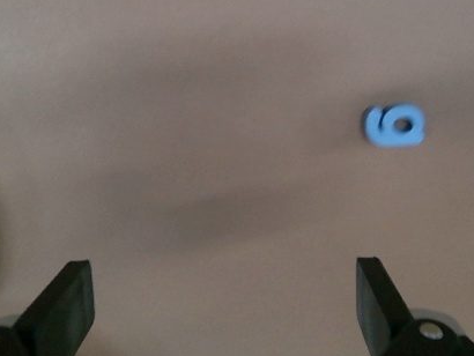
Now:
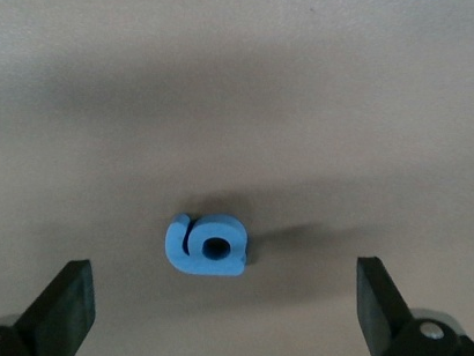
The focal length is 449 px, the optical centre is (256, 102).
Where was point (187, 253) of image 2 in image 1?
[381, 131]
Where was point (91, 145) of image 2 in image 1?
[306, 61]
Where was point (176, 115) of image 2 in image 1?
[366, 33]
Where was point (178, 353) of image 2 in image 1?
[370, 209]
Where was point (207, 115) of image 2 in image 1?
[389, 31]
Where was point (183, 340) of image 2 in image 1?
[373, 199]
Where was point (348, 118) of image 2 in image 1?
out of view
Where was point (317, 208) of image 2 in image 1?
[469, 92]
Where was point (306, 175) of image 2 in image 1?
[461, 67]
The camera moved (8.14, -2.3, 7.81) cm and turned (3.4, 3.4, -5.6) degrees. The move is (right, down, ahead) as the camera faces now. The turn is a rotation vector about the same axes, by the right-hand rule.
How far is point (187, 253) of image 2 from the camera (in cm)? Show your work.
In image 1: (381, 131)
Lens distortion: small
With the camera's turn undone = (381, 131) rotated by (-3.4, -3.4, 5.6) degrees = (349, 168)
Disparity in x = 349 - 187 = 162 px
Pixels from centre = 349 - 256 = 93 px
Depth = (focal length * move right - pixels from centre * move ahead) / disparity = (449 * 8.14 - 93 * 7.81) / 162 = (3654.86 - 726.33) / 162 = 2928.53 / 162 = 18.1 cm
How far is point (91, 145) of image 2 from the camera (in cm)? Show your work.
In image 1: (306, 61)
Lens distortion: small
With the camera's turn undone = (306, 61) rotated by (-3.4, -3.4, 5.6) degrees = (282, 92)
Disparity in x = 282 - 91 = 191 px
Pixels from centre = 282 - 256 = 26 px
Depth = (focal length * move right - pixels from centre * move ahead) / disparity = (449 * 8.14 - 26 * 7.81) / 191 = (3654.86 - 203.06) / 191 = 3451.8 / 191 = 18.1 cm
